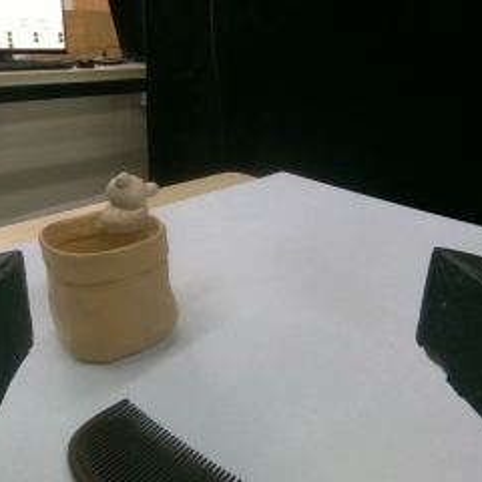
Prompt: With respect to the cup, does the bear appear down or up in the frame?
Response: Up

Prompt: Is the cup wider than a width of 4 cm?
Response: Yep

